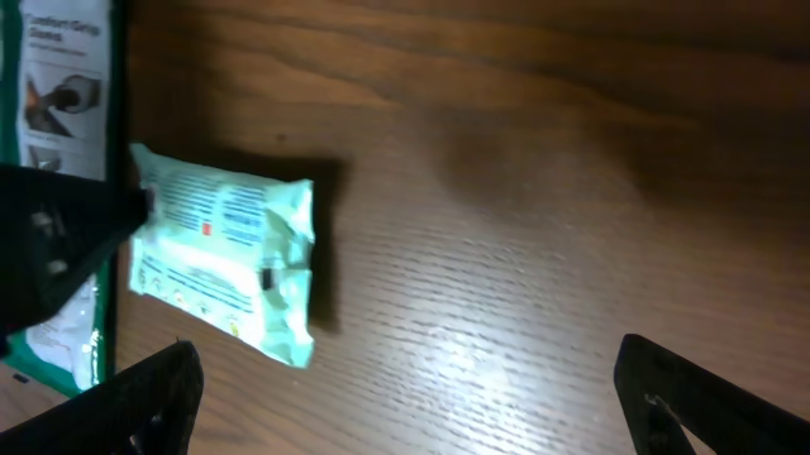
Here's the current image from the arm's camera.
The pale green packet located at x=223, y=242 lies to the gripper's left.
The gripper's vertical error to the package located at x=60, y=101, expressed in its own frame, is 1.6 inches up.
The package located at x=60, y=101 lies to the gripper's left.
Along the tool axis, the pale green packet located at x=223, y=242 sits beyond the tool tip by 3.8 inches.
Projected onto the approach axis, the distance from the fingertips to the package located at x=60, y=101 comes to 6.4 inches.
